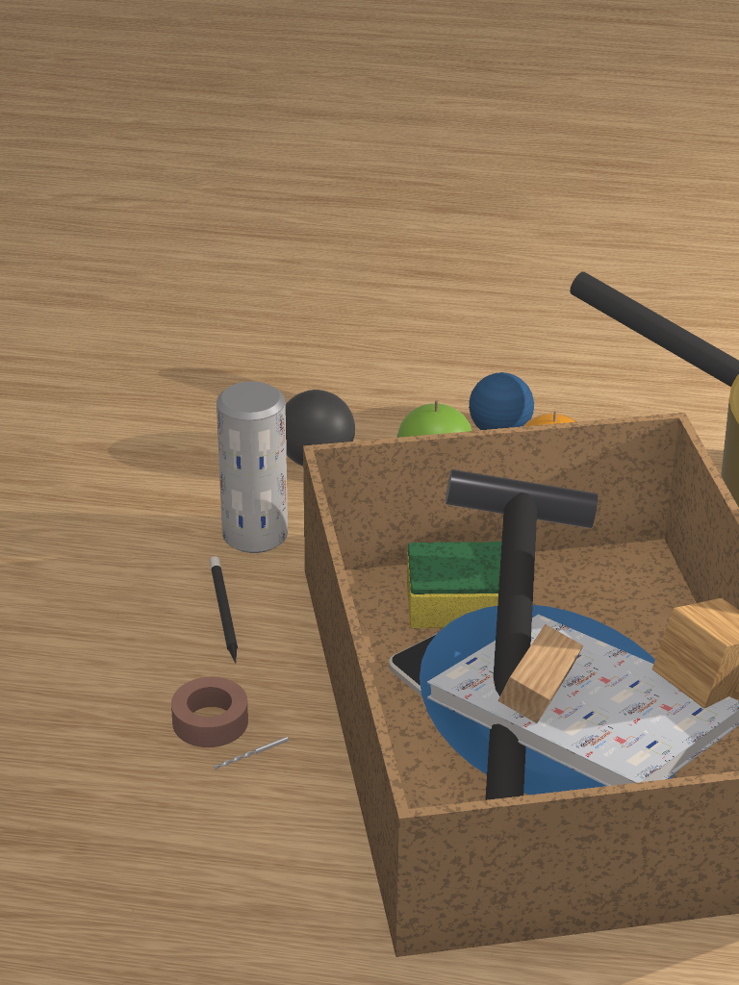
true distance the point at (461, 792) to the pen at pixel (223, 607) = 0.26 m
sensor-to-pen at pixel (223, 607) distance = 1.47 m
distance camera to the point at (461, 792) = 1.31 m
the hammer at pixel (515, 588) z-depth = 1.36 m
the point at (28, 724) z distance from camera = 1.37 m
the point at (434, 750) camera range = 1.35 m
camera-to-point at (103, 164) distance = 2.12 m
